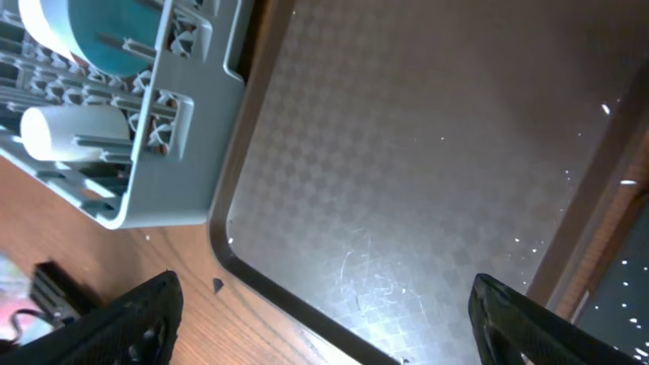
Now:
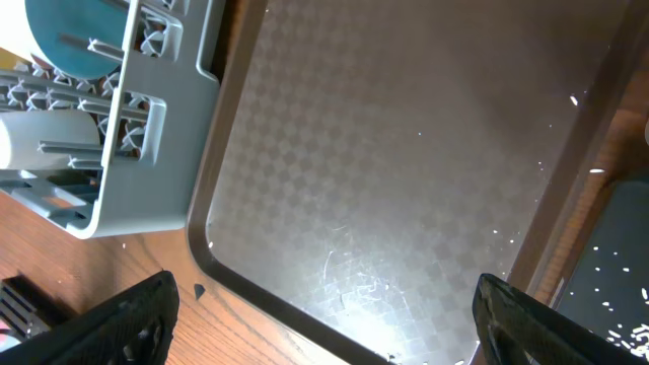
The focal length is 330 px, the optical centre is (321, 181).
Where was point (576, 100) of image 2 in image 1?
[608, 109]
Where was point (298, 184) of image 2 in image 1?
[319, 184]
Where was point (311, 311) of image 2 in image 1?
[327, 311]
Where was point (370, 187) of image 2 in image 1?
[390, 190]
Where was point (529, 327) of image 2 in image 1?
on the gripper
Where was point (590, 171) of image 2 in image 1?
[621, 182]
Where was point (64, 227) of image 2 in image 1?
[94, 217]
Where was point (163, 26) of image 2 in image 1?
[193, 27]
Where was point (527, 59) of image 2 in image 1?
[557, 65]
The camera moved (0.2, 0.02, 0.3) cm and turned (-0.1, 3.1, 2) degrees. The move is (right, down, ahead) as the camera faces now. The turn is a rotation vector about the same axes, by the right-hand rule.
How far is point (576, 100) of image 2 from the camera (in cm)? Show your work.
Same point in image 1: (608, 109)
Lens distortion: small
Without the rotation = (608, 109) rotated by (0.1, -3.1, -2) degrees = (576, 102)
Shift in y = 102 - 100 = 2 px, too small to triangulate
Depth by eye: about 21.5 cm
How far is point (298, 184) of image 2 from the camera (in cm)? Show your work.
Same point in image 1: (319, 184)
Lens distortion: small
Without the rotation = (319, 184) rotated by (0.1, -3.1, -2) degrees = (301, 184)
Shift in x = 301 - 298 = 3 px, too small to triangulate
Depth by eye: about 30.1 cm
